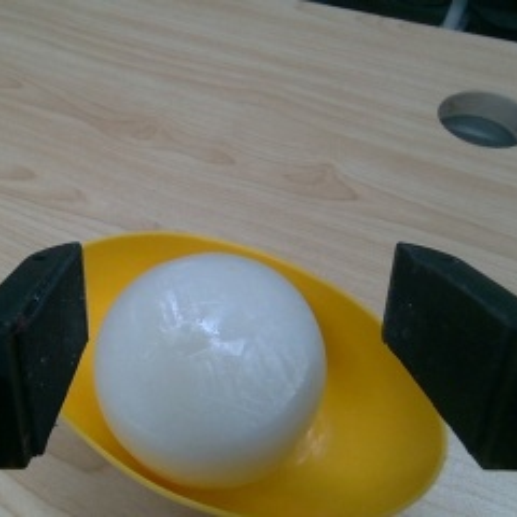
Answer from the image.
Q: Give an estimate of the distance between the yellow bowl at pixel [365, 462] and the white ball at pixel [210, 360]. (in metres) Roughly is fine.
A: Looks like 0.05 metres.
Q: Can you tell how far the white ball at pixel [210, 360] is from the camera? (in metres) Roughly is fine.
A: The white ball at pixel [210, 360] sits about 0.12 metres away.
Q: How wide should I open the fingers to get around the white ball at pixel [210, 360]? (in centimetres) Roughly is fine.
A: Just about 6 centimetres.
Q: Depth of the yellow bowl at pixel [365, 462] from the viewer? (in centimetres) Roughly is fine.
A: 13 centimetres, roughly.
